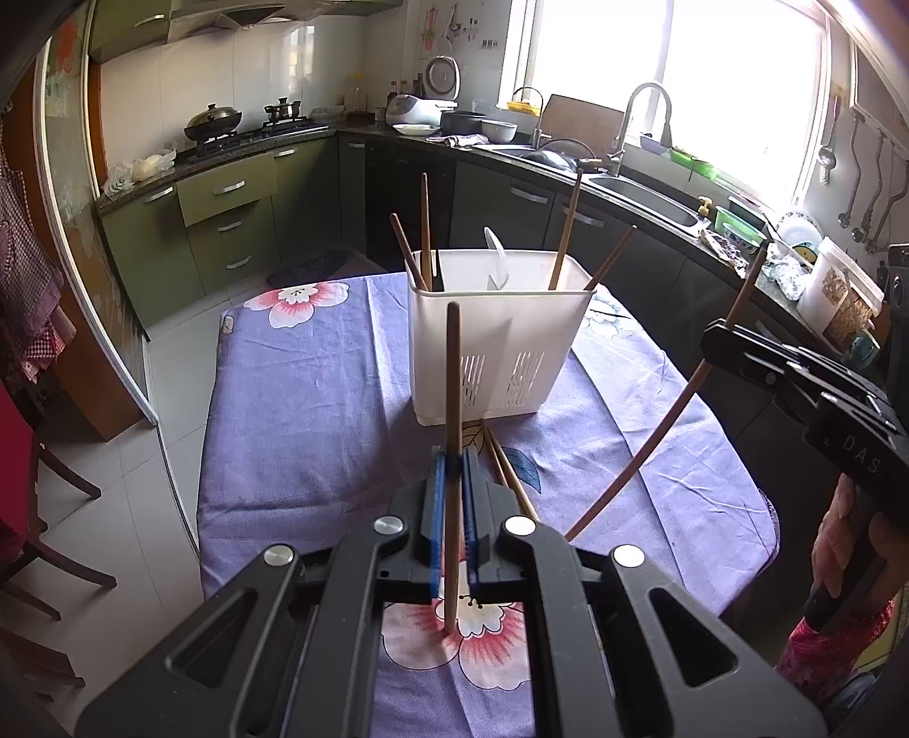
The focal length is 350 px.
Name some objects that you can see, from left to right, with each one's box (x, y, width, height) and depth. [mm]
white rice cooker: [386, 95, 71, 32]; 1238 mm
white plastic basket: [408, 249, 185, 176]; 267 mm
wooden cutting board: [542, 94, 82, 63]; 1059 mm
silver faucet: [607, 82, 66, 95]; 997 mm

